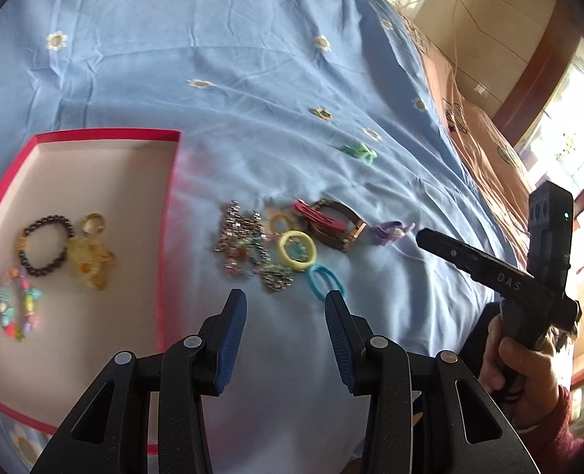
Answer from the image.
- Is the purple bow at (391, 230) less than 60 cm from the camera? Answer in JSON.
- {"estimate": true}
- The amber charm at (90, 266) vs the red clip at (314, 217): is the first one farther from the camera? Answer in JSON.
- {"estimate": false}
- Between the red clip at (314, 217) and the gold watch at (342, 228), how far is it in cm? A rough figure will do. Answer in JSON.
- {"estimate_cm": 3}
